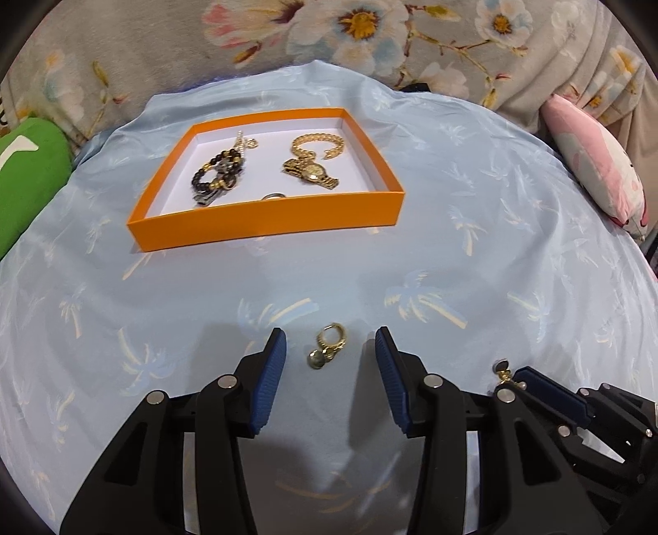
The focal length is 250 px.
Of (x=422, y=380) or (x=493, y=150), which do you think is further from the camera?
(x=493, y=150)

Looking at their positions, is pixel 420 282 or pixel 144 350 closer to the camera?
pixel 144 350

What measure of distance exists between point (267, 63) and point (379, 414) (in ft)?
1.640

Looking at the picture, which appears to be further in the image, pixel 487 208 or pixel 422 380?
pixel 487 208

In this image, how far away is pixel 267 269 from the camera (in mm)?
158

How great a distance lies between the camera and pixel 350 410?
106 millimetres

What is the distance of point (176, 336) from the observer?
123 millimetres

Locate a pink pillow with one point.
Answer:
(596,164)

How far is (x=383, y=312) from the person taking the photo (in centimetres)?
14.2

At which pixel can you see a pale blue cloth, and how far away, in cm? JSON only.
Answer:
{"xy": [472, 255], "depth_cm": 17.5}

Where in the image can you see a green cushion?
[29, 173]

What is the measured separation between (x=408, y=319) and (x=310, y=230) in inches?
3.60

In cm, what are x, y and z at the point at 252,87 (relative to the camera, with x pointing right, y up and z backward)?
(-11.9, 27.7, -30.6)

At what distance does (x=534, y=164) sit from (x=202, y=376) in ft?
1.840

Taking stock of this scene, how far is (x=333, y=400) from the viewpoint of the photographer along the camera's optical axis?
109 millimetres

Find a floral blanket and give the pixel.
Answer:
(329,37)

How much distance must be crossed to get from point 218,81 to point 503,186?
0.483m

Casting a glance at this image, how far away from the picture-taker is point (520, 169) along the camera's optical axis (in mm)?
297

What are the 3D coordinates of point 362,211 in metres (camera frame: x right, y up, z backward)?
(0.023, 0.039, -0.174)

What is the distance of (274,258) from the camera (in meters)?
0.164

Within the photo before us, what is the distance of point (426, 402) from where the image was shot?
70 mm
